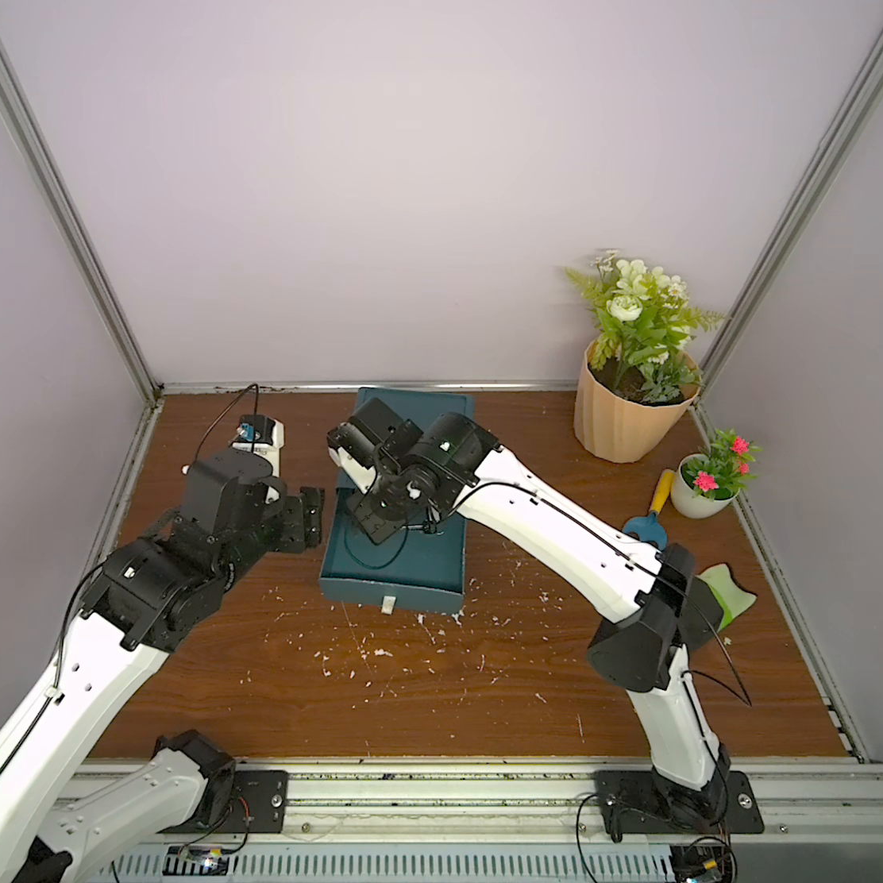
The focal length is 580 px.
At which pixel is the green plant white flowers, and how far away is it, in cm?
(646, 317), 91.4 cm
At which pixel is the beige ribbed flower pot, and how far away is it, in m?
(612, 428), 1.020 m
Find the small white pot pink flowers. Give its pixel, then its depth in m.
(701, 489), 0.932 m
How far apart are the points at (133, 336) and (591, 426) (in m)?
0.915
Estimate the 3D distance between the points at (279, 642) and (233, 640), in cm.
7.6
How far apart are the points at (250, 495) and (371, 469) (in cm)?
15.1
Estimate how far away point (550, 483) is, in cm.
53.2
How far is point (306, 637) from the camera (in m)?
0.897
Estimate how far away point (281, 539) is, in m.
0.610
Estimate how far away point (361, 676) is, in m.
0.858
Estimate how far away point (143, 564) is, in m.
0.455
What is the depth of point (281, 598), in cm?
94.0
